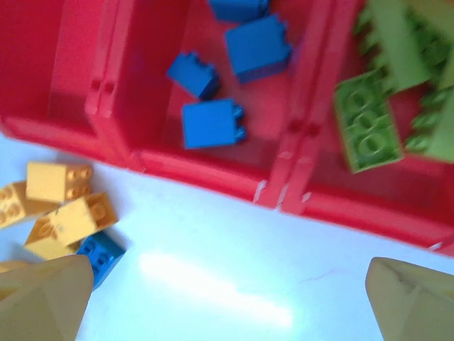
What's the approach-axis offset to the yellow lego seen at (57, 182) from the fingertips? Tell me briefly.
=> Approx. 13.4 cm.
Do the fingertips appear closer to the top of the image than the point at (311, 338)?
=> Yes.
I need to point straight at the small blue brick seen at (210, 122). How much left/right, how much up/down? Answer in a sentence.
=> Move the gripper 1.4 cm left and 1.2 cm up.
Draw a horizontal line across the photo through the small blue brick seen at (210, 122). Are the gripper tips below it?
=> Yes.
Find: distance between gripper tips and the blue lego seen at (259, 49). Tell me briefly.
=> Something like 15.8 cm.
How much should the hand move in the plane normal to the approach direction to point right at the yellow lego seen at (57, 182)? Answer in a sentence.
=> The in-plane displacement from the gripper axis to the yellow lego seen at (57, 182) amounts to 14.5 cm left and 4.2 cm down.
